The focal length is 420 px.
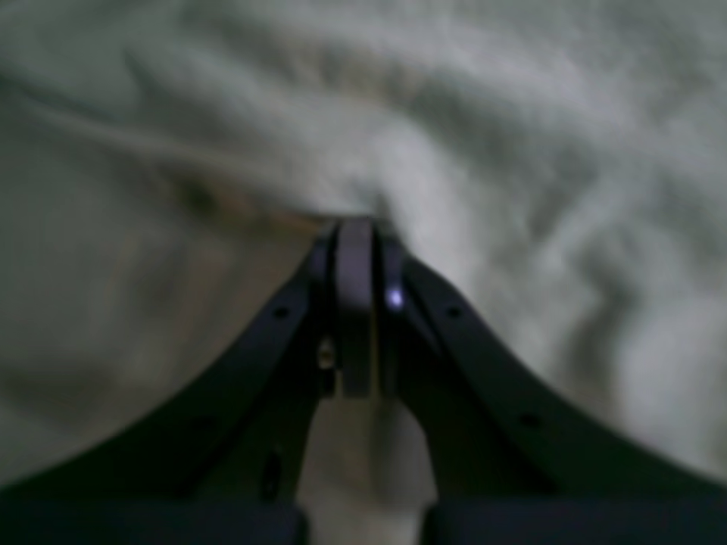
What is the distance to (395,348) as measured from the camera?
9.3 centimetres

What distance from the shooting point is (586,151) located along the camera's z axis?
111mm

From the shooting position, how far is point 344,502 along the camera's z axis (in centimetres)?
11.5

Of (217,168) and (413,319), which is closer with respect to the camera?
(413,319)

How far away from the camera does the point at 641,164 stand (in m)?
0.11

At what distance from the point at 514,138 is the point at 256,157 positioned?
2.92 inches

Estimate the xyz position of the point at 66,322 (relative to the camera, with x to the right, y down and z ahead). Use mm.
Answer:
(-94, 16, 132)

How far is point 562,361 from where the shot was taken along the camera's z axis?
10.8cm

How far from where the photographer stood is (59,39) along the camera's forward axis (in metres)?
0.14

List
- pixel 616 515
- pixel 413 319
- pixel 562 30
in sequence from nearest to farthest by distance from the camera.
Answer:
pixel 616 515 → pixel 413 319 → pixel 562 30

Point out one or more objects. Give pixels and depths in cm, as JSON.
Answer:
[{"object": "t-shirt", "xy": [564, 152], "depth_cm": 11.2}]

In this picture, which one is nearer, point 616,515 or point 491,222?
point 616,515

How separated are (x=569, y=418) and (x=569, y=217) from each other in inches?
2.73

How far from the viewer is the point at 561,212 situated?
11.1 centimetres

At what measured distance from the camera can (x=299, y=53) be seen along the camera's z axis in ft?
0.41

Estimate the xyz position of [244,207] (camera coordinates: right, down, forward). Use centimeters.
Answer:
(-3.5, -1.9, 12.3)

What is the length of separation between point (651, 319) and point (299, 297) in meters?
0.09

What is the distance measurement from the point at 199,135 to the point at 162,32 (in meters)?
0.04
